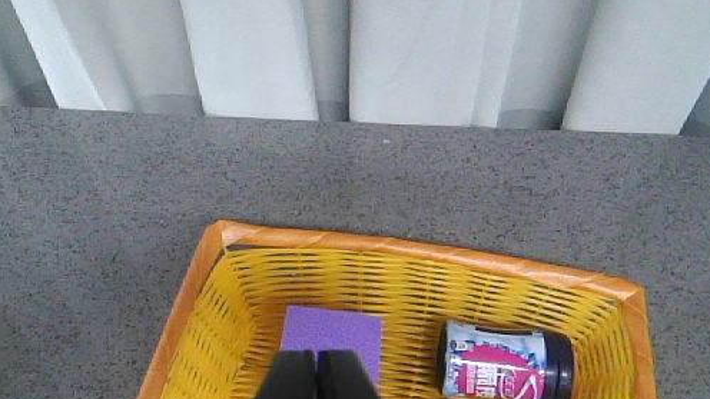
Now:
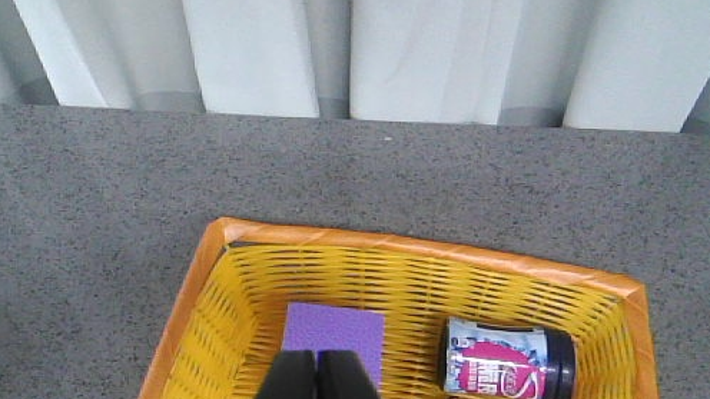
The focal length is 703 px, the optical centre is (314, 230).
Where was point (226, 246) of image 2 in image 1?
[225, 249]
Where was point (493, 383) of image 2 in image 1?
[491, 387]
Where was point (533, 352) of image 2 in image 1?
[531, 355]
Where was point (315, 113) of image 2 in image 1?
[314, 116]
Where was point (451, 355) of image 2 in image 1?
[450, 358]
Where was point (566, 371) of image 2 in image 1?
[564, 374]
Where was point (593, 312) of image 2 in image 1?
[592, 315]
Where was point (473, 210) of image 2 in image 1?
[471, 213]
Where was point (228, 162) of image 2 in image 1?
[226, 165]
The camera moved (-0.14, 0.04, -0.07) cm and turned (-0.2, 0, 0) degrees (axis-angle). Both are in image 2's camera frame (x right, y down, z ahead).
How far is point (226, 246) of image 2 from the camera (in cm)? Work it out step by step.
Match in image 1: (225, 249)
Lens distortion: small
With the camera's turn undone = (225, 249) rotated by (0.2, 0, 0) degrees = (225, 247)
Parallax in x = 225 - 226 = -1 px, too small to triangulate
Estimated depth ~ 47.2 cm
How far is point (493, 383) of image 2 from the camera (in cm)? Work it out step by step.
Match in image 1: (491, 387)
Lens distortion: small
With the camera's turn undone = (491, 387) rotated by (0.2, 0, 0) degrees = (491, 384)
Parallax in x = 491 - 493 = -2 px, too small to triangulate
Estimated depth ~ 43.6 cm
